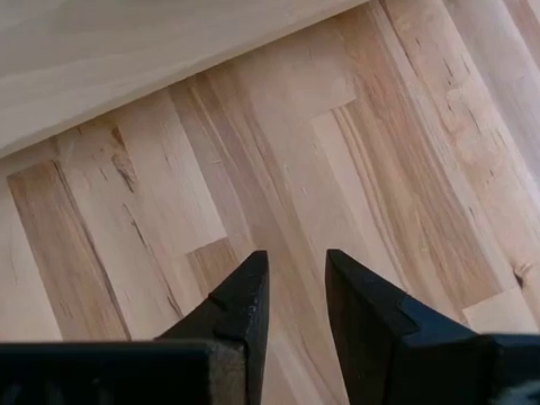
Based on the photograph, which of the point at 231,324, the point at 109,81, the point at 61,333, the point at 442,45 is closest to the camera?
the point at 231,324

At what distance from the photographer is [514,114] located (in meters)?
0.275

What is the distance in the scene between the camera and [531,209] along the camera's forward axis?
0.267 m

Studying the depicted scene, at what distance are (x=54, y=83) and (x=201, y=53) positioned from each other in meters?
0.092

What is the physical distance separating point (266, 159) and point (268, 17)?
9.2cm

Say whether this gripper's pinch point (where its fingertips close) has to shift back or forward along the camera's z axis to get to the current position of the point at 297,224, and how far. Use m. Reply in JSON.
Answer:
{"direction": "forward", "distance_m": 0.153}

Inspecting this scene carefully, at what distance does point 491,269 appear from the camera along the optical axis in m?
0.262

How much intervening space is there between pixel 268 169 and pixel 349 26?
0.417 feet

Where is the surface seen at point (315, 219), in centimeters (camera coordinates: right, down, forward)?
(3.2, 1.2, 26.2)

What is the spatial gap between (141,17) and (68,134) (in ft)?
0.331

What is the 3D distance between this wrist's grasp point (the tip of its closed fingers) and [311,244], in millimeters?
153

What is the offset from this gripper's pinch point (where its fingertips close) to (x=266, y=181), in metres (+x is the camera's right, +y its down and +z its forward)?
(-0.012, -0.034, 0.155)

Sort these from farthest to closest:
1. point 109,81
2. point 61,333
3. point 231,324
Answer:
point 61,333 → point 109,81 → point 231,324

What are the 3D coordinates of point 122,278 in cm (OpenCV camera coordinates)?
(-10.4, 5.3, 25.4)

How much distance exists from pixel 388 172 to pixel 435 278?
82 millimetres

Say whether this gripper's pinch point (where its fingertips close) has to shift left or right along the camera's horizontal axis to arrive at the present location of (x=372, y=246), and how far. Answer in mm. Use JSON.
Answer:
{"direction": "right", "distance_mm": 64}

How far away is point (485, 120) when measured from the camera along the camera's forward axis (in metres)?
0.274

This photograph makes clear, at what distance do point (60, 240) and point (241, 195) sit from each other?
0.434 ft

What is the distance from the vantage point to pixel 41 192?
0.259 m

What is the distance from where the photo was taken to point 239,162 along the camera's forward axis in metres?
0.265

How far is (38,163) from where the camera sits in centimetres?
26.1

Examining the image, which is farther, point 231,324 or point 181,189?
point 181,189

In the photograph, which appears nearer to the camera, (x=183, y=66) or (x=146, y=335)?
(x=183, y=66)

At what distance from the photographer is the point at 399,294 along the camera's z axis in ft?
0.249

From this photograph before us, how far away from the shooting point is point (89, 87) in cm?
22.2

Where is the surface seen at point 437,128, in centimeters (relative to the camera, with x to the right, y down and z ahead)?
(12.4, -5.5, 27.2)

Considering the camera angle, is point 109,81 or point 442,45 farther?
point 442,45
